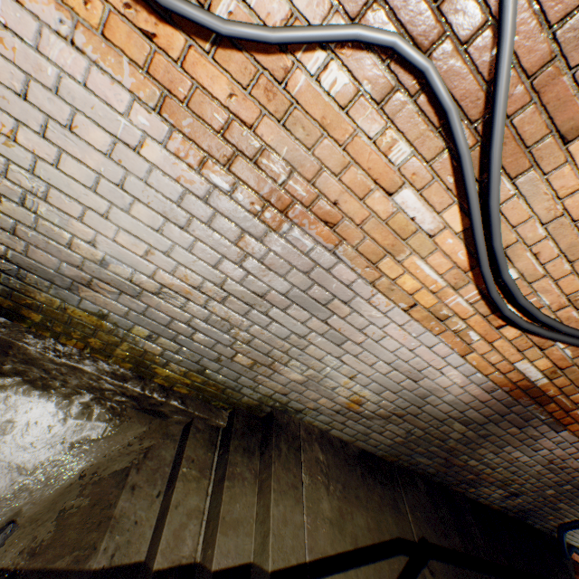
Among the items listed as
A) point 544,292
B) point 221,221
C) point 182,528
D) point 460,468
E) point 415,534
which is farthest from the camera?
point 460,468

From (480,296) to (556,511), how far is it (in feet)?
14.2

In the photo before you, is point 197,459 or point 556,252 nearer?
point 556,252

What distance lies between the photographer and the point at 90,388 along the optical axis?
1.96 m

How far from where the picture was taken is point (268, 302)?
1665mm

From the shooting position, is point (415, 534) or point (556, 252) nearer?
point (556, 252)

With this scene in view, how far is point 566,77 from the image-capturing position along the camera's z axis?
0.96 metres

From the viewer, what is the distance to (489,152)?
109 centimetres

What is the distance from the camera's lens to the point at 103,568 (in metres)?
1.50

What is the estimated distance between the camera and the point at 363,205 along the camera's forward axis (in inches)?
51.5

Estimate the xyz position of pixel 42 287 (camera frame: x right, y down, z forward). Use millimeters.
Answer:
(-1355, -12, 1591)

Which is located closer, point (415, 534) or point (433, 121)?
point (433, 121)

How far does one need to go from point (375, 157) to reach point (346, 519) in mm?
2376

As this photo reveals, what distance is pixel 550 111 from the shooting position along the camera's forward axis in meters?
1.03

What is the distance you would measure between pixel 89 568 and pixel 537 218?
9.10 feet

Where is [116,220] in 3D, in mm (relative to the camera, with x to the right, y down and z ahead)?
(-816, -326, 1364)

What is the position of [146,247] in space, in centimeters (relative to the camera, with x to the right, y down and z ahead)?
(-72, -21, 145)

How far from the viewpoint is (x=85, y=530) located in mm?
1599

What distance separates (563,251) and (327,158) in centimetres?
124

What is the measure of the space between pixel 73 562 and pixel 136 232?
1.72 meters

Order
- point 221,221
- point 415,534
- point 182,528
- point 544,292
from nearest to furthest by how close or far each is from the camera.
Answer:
point 221,221
point 544,292
point 182,528
point 415,534

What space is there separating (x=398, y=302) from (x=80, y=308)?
1839 mm

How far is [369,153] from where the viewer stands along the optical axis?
1171 mm
